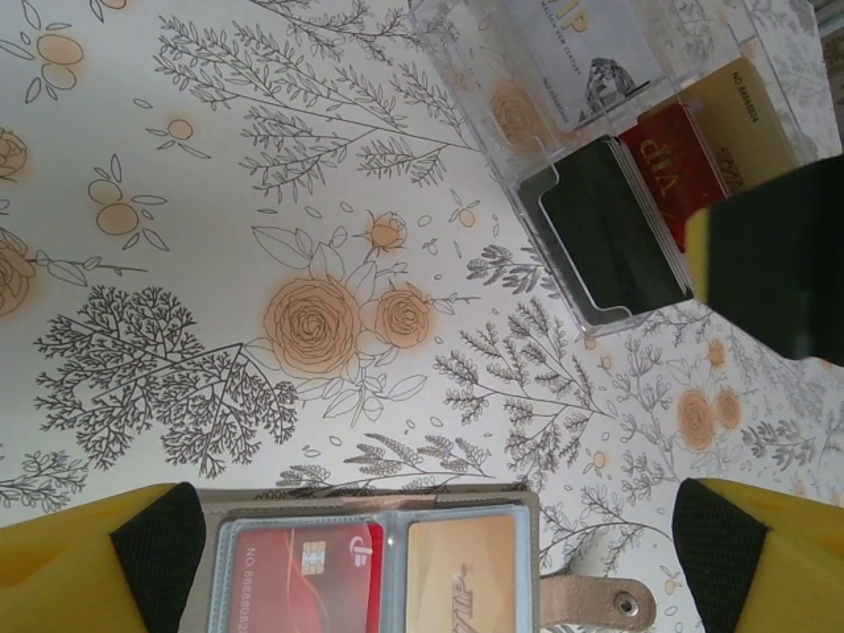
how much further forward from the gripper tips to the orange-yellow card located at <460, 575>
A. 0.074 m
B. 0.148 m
A
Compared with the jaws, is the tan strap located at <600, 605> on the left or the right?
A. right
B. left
A
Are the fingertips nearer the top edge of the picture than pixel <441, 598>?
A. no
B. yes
B
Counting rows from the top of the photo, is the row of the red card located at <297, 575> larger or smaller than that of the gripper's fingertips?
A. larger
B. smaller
A
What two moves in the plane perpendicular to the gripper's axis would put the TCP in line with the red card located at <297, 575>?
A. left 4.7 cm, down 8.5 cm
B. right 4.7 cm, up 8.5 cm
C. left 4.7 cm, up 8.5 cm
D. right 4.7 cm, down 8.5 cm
A
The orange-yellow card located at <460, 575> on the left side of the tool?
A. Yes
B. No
B
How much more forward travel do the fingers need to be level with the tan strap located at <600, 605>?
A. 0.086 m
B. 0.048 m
A
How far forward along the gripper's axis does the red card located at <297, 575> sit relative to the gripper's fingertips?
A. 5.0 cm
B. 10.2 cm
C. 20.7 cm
A
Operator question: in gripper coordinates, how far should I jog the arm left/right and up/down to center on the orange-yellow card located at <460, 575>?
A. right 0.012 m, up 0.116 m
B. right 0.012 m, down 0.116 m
B
